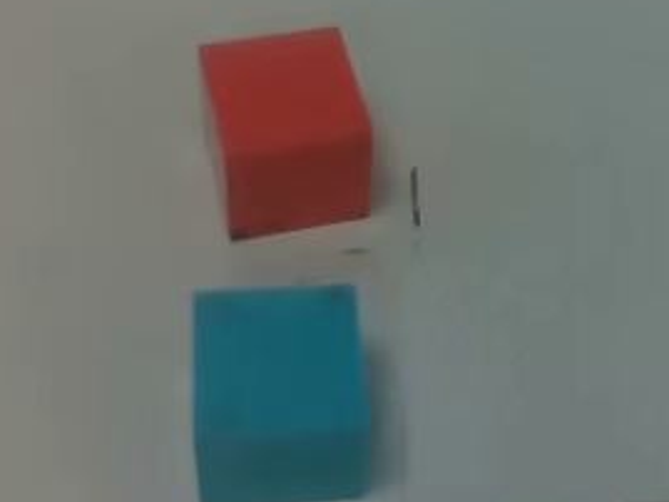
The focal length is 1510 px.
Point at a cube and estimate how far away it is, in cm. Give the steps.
Position in the image: (277, 356)
Opposite edges: (195, 401), (367, 395)
Size in pixels = √((367 − 195)² + (401 − 395)²) = 172 px
Physical size ≈ 4.0 cm
Depth = focal length × physical size / size in pixels = 1510 × 4.0 / 172 = 35.1 cm
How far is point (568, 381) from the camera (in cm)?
41.2
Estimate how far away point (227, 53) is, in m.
0.417
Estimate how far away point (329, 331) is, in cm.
37.0
